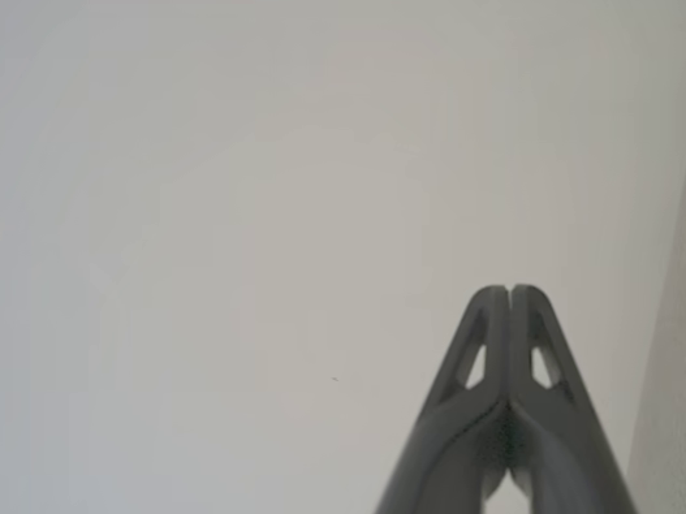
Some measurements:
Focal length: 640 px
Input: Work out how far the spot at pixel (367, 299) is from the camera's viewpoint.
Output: That's 66.3 centimetres.
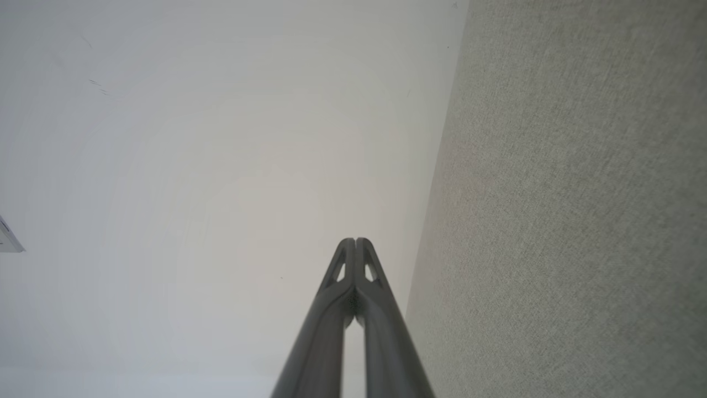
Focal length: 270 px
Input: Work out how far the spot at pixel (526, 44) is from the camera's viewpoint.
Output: That's 18.9 centimetres.
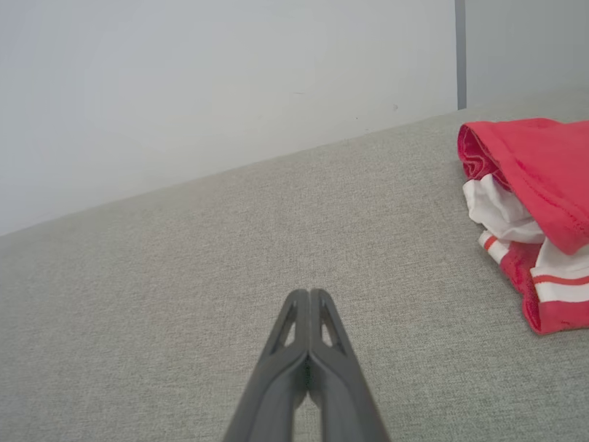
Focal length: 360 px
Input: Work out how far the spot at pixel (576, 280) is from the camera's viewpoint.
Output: That's 18.1 centimetres.
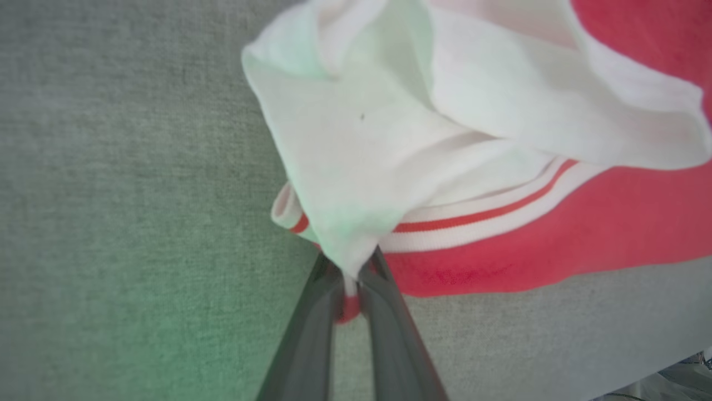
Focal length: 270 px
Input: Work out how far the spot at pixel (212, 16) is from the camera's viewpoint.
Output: That's 7.8 centimetres.
